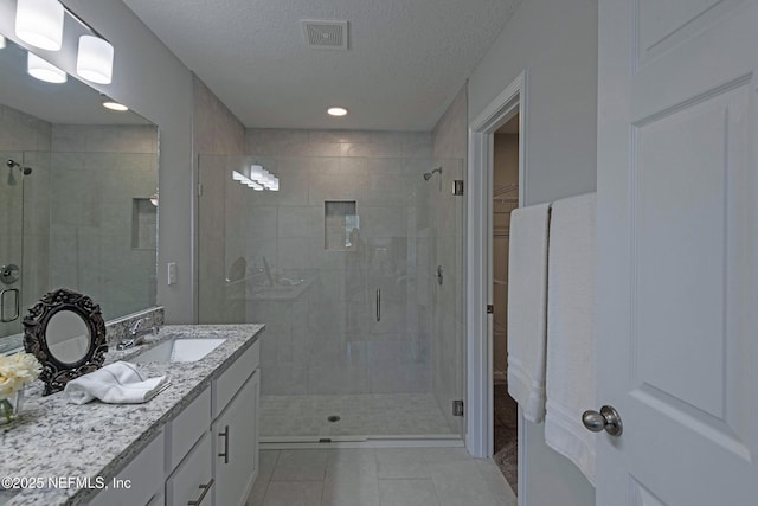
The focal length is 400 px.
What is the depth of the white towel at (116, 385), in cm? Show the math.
Edge pixels: (65, 385), (169, 384)
True size ≈ 30.3 cm
Apparent size = sqrt((169 - 65)^2 + (385 - 384)^2) = 104 px
Depth = focal length * true size / apparent size = 400 * 30.3 / 104 = 116.5 cm
